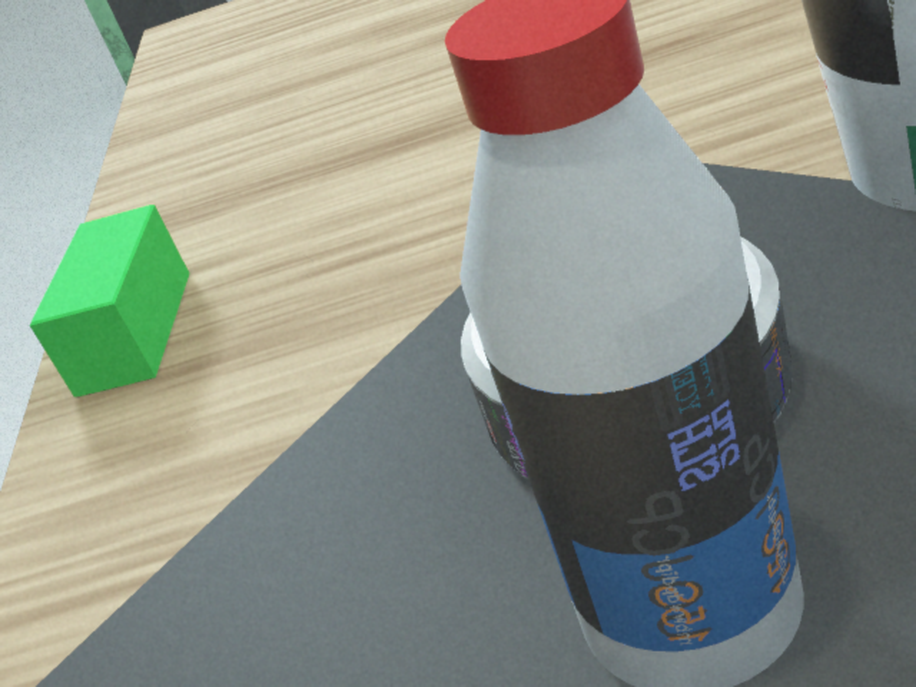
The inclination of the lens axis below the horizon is 35 deg.
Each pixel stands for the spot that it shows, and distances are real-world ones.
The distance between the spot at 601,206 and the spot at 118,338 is 0.26 meters.
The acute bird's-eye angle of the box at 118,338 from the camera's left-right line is 90 deg.
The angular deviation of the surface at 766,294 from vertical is 46 deg.
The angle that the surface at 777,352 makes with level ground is 90 deg.
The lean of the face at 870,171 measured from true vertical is 8 deg.
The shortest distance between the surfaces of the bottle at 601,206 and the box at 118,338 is 0.19 meters.
